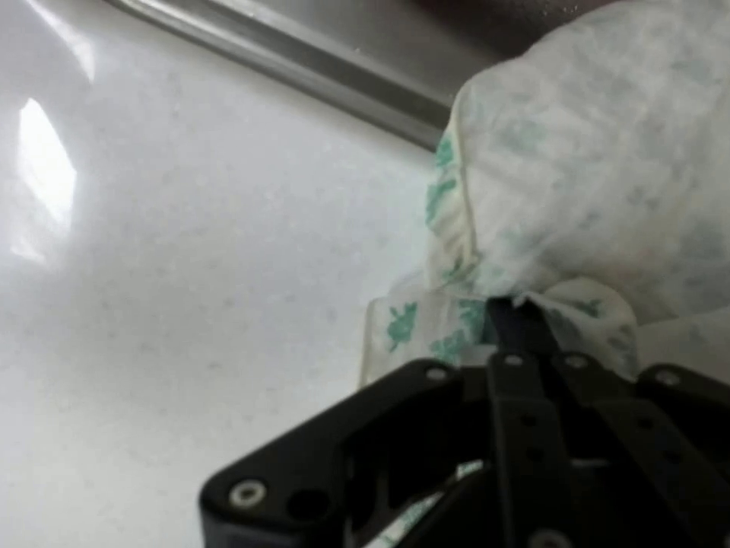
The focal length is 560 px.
Question: Estimate depth: point (317,169). In metres, please.
Answer: around 0.161 m

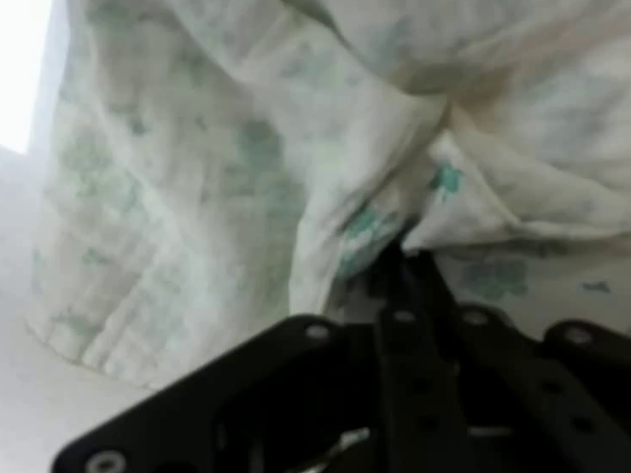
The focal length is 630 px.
Question: Estimate depth: point (7,119). In metres, please.
Answer: around 0.177 m

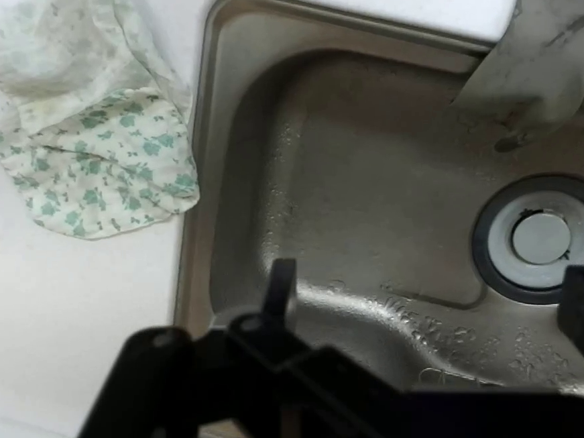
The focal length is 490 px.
Question: Estimate depth: point (334,43). In metres, please.
Answer: around 0.429 m

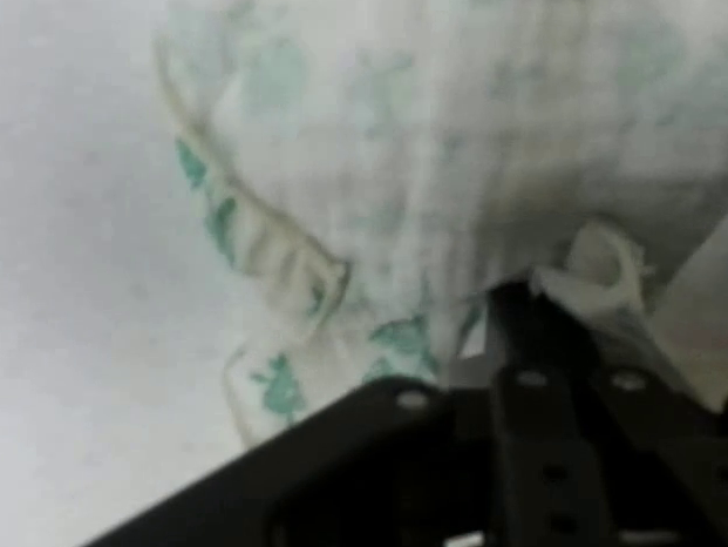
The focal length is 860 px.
Question: Estimate depth: point (439,6). In metres, please.
Answer: around 0.143 m

